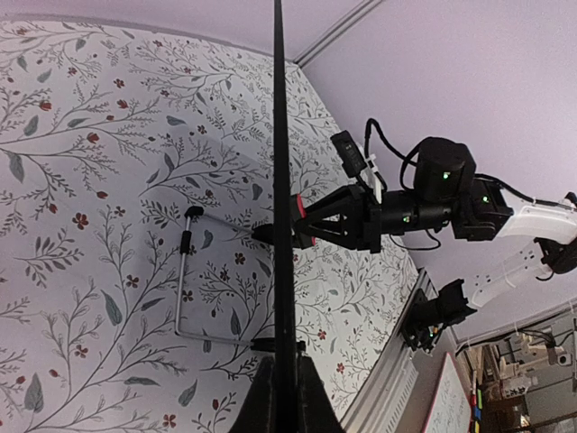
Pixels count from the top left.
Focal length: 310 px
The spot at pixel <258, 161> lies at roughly 50 cm from the camera.
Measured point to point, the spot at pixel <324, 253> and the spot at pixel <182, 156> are 28 cm apart.
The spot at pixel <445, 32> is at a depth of 65 cm.
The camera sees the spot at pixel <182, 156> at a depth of 39 cm.
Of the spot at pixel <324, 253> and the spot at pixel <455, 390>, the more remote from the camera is the spot at pixel <455, 390>.
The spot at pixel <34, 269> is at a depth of 20 cm.
